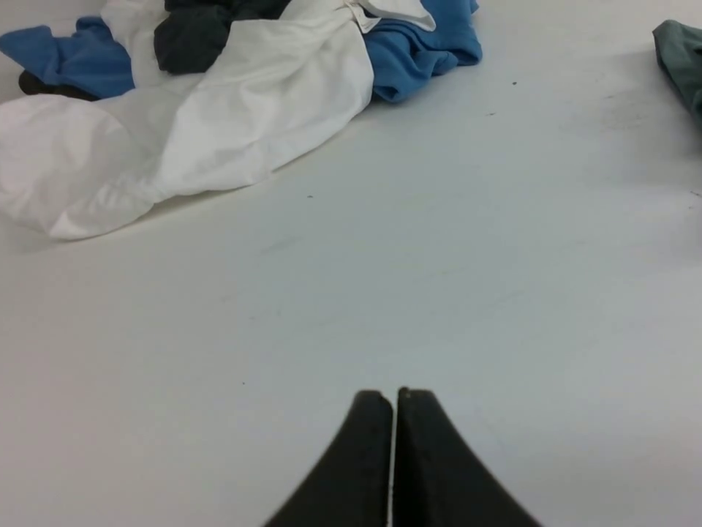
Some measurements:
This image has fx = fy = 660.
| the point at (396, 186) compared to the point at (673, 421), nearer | the point at (673, 421) |
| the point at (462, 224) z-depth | 0.366 m |
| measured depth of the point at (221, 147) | 0.443 m |
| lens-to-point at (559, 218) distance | 0.353 m |
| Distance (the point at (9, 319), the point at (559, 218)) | 0.305 m |
